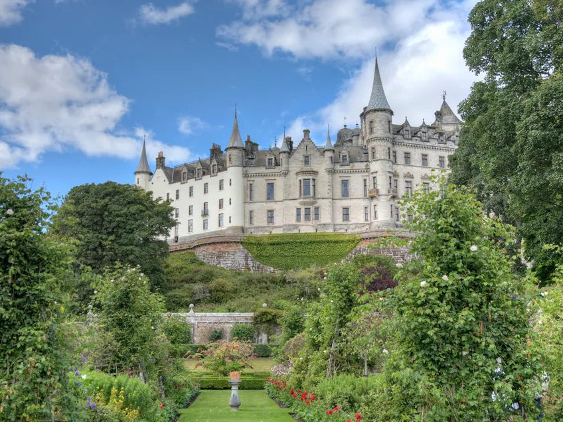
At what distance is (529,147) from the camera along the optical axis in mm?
17821

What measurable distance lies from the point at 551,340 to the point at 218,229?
51376 mm

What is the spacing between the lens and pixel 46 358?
6325mm

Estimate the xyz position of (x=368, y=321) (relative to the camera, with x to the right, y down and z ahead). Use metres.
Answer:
(2.09, 2.65, 12.97)

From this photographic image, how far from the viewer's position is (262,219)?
2302 inches

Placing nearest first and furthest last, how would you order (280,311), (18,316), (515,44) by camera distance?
(18,316), (515,44), (280,311)

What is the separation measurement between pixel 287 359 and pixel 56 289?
498 inches

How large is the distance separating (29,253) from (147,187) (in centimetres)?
6319

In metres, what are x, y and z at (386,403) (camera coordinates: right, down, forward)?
(1.49, 2.73, 7.66)

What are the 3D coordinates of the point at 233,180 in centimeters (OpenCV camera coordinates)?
(-522, -333, 5884)

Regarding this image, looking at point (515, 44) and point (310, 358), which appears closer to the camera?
point (310, 358)

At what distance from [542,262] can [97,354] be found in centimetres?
1706

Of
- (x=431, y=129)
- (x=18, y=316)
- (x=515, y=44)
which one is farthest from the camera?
(x=431, y=129)

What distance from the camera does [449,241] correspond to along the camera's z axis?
23.3ft

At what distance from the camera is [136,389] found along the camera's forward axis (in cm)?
996

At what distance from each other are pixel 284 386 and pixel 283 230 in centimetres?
4144

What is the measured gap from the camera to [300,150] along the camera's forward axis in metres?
59.2

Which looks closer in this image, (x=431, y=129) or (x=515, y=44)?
(x=515, y=44)

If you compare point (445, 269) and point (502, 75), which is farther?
point (502, 75)

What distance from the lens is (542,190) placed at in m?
18.9

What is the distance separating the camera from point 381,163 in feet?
187

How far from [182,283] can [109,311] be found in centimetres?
3207

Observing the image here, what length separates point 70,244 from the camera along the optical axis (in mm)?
6881
